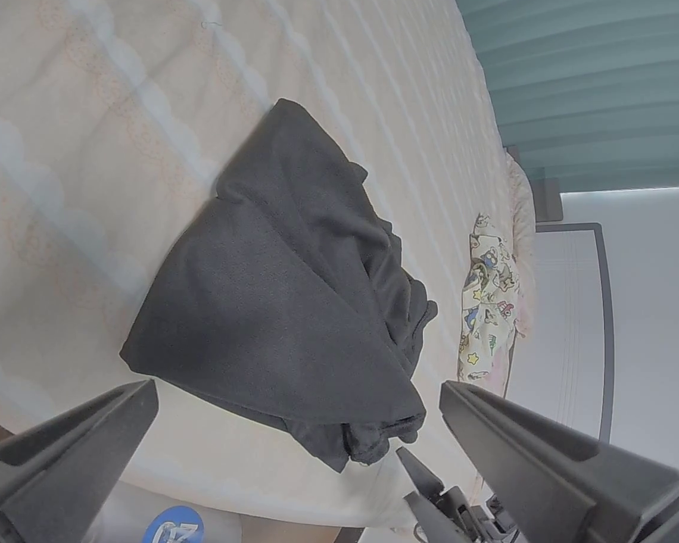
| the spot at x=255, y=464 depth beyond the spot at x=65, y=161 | 4 inches. |
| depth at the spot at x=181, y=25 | 5 inches. |
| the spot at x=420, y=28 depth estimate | 19 inches. |
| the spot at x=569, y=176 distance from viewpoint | 64 inches. |
